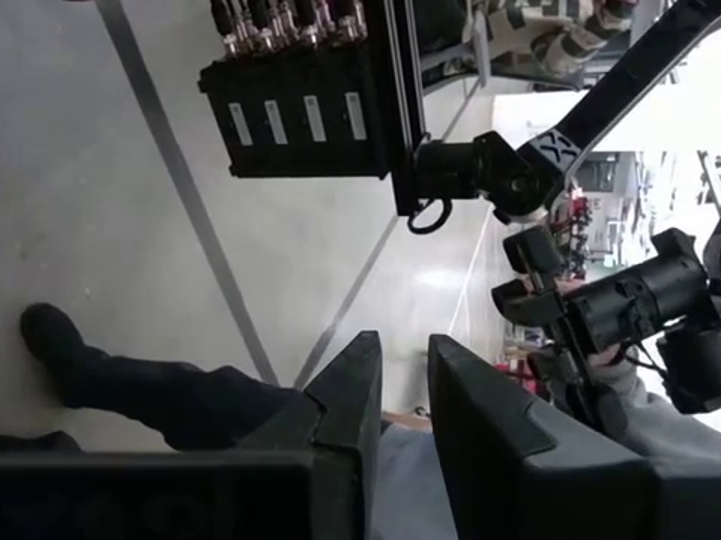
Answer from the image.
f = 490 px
Which is further off, point (711,114) or point (493,479)? Format: JSON -> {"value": "point (711,114)"}
Which one is farther, camera-wise: point (284,348) or point (170,110)? Format: JSON -> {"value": "point (284,348)"}
Compare point (316,350) with point (481,158): which one is closer to the camera? Format: JSON -> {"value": "point (481,158)"}
